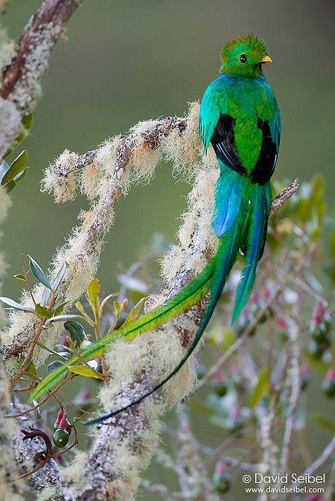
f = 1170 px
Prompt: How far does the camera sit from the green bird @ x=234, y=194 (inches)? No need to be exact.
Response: The depth is 61 inches.

